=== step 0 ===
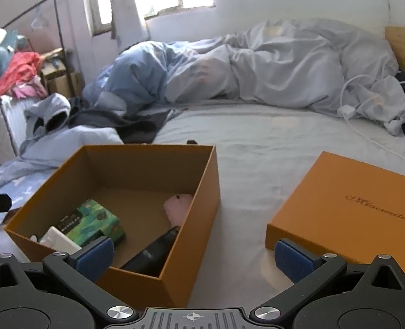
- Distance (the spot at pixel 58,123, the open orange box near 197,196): 0.64 m
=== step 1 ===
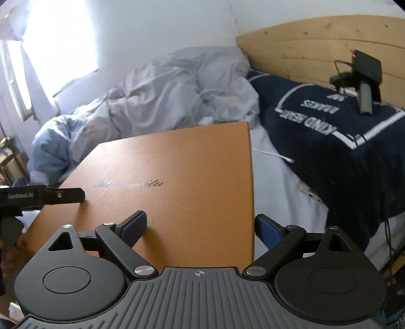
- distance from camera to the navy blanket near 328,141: 0.27 m
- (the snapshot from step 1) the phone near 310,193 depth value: 0.31 m
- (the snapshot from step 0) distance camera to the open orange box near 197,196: 0.29 m
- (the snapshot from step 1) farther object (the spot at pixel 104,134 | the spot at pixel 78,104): the spot at pixel 78,104
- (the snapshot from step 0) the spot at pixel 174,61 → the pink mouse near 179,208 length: 0.84 m
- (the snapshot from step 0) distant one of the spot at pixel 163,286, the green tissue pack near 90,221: the green tissue pack near 90,221
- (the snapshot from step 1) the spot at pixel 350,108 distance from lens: 0.28 m
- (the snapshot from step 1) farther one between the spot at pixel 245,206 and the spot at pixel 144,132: the spot at pixel 144,132
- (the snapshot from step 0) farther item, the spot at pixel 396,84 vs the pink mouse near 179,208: the spot at pixel 396,84
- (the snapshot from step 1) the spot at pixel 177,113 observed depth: 0.73 m
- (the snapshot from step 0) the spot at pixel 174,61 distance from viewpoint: 1.03 m
